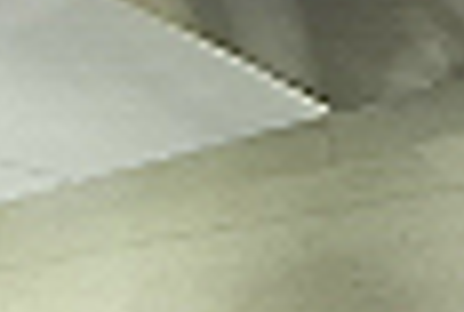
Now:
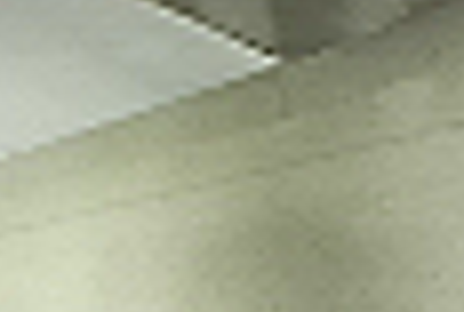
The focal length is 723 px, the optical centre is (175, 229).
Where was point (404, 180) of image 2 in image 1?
[447, 228]
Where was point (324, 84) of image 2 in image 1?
[373, 134]
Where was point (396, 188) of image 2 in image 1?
[439, 236]
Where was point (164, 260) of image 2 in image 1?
[207, 294]
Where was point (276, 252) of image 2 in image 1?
[318, 291]
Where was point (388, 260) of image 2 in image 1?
[429, 304]
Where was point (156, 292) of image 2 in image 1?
out of view
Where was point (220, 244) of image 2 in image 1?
[263, 281]
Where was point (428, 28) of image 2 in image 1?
out of view
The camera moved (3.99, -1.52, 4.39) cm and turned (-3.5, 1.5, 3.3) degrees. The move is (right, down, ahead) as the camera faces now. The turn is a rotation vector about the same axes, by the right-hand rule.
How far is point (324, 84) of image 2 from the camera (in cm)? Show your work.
Same point in image 1: (373, 134)
Lens distortion: small
Without the rotation = (373, 134) rotated by (3.5, -1.5, -3.3) degrees = (348, 79)
Shift in x = 348 - 324 = 24 px
Pixels from centre = 348 - 175 = 173 px
Depth = (focal length * move right - pixels from centre * move ahead) / shift = (723 * 3.99 - 173 * 4.39) / 24 = (2884.77 - 759.47) / 24 = 2125.3 / 24 = 88.6 cm
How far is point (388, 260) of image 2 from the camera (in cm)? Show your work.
Same point in image 1: (429, 304)
Lens distortion: small
Without the rotation = (429, 304) rotated by (3.5, -1.5, -3.3) degrees = (410, 245)
Shift in x = 410 - 388 = 22 px
Pixels from centre = 410 - 175 = 235 px
Depth = (focal length * move right - pixels from centre * move ahead) / shift = (723 * 3.99 - 235 * 4.39) / 22 = (2884.77 - 1031.65) / 22 = 1853.12 / 22 = 84.2 cm
